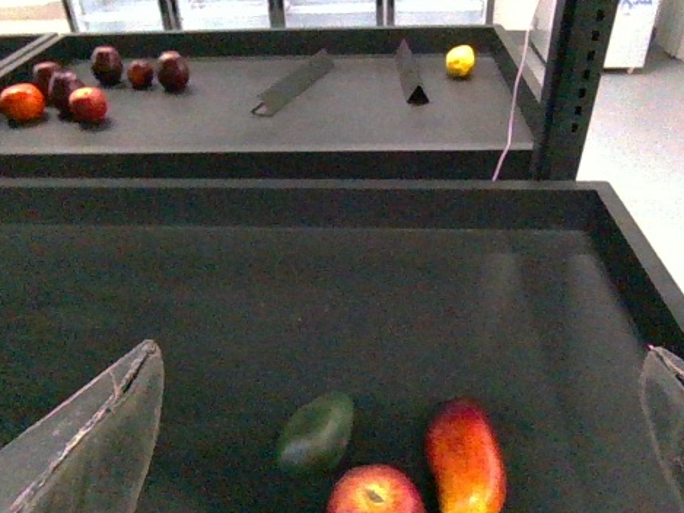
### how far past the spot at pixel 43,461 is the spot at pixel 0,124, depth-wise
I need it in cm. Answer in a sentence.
That's about 117 cm.

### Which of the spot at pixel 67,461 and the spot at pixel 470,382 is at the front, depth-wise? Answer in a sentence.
That's the spot at pixel 67,461.

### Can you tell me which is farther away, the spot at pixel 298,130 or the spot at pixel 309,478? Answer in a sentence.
The spot at pixel 298,130 sits farther back.

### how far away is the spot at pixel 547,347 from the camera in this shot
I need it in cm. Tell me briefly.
Roughly 67 cm.

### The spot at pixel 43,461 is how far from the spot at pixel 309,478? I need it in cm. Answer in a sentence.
I'd say 49 cm.

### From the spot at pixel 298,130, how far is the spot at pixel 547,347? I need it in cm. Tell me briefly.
Estimated: 69 cm.

